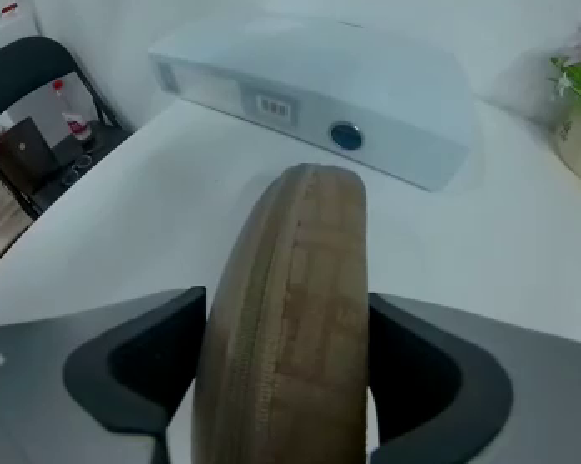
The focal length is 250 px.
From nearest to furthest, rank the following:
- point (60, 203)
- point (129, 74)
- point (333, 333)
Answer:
point (333, 333), point (60, 203), point (129, 74)

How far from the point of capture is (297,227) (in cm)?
8.0

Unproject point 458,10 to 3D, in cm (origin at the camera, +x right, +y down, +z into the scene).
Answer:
(23.2, -27.8, 21.5)

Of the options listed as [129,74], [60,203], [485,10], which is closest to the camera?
[60,203]

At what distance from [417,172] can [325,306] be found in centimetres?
16.9

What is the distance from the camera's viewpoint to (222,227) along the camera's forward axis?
0.18 m

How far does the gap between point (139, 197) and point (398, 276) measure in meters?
0.20

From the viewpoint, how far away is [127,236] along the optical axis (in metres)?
0.17

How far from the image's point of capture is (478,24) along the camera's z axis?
0.22 meters

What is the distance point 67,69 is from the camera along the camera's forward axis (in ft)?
1.72

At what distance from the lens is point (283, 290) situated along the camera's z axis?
72mm

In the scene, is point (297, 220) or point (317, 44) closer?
point (297, 220)

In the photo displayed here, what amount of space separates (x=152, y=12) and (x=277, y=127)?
1.584 ft

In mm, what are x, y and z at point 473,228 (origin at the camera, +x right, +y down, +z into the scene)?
(157, 3, 193)

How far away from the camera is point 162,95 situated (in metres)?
0.56

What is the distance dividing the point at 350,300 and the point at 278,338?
0.079 feet

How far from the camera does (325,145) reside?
0.21 m

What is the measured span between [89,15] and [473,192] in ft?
3.05

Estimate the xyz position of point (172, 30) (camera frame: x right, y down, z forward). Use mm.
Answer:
(-252, -411, 387)

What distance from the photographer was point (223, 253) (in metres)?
0.17

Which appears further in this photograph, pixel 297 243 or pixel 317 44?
pixel 317 44

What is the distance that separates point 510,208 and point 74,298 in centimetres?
37.2
